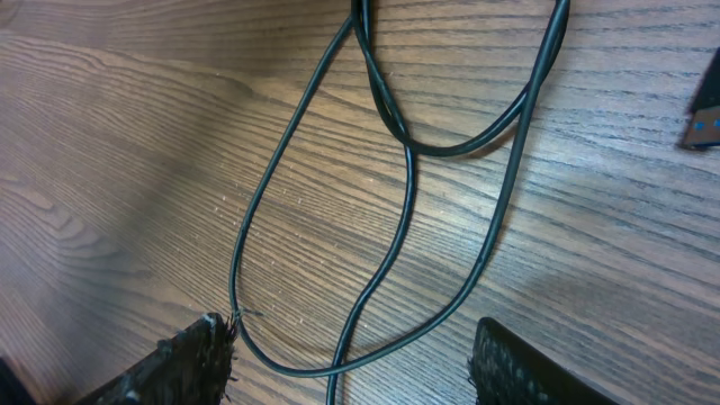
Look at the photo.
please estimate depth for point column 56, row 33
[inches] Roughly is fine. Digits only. 15
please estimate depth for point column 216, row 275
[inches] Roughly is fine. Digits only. 10
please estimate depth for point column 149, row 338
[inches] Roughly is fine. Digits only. 11
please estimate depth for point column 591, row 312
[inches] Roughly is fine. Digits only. 6
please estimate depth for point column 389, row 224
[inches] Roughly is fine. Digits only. 7
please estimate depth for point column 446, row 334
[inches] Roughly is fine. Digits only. 7
